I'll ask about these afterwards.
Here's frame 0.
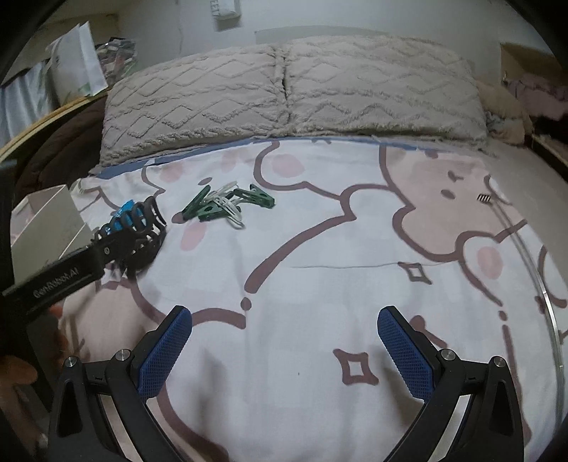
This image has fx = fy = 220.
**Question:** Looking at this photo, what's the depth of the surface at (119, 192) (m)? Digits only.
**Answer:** 0.35

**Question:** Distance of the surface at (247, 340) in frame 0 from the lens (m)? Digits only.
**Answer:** 0.14

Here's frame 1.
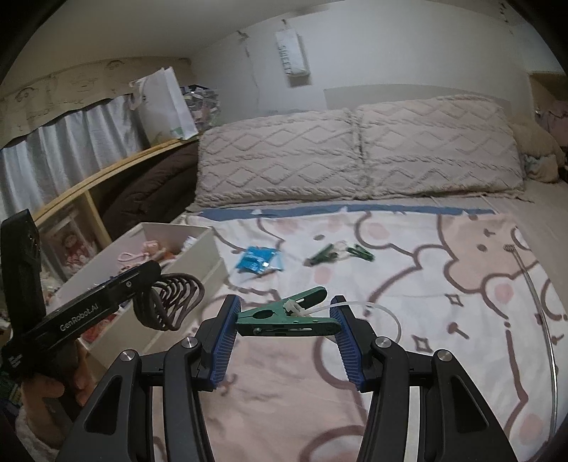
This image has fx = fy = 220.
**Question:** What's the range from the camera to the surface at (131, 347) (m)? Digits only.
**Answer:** 0.23

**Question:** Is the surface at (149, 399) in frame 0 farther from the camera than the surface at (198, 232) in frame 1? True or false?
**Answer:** False.

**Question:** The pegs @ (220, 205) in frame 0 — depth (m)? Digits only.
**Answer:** 0.25

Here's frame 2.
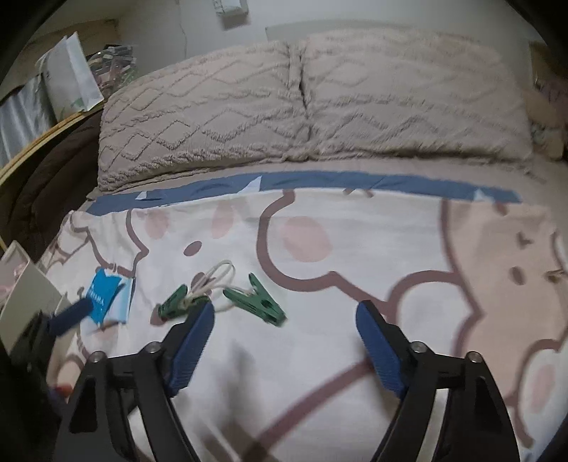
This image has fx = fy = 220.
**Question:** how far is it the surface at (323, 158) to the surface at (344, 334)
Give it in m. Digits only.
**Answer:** 0.33

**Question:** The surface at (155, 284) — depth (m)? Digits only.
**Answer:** 0.20

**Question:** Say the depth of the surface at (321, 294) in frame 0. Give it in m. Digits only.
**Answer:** 0.16

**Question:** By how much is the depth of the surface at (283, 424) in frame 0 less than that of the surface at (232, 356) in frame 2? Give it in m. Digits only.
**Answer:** 0.05

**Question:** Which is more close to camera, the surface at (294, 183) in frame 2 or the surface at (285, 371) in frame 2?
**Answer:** surface at (285, 371) in frame 2

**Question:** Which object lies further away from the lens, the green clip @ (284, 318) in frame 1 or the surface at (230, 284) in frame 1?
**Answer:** surface at (230, 284) in frame 1

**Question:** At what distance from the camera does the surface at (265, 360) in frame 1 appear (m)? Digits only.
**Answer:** 0.26

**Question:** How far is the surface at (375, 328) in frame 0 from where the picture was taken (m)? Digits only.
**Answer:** 0.14

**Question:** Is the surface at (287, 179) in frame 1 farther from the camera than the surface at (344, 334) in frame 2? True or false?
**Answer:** True.

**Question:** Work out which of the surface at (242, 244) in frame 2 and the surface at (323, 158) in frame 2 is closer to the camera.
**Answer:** surface at (242, 244) in frame 2

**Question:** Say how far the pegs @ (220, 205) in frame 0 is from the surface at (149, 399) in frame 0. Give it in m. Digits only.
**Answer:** 0.21

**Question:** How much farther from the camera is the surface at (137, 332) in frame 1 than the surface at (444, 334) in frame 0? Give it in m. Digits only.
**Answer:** 0.12

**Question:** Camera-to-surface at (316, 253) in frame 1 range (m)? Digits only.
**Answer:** 0.43

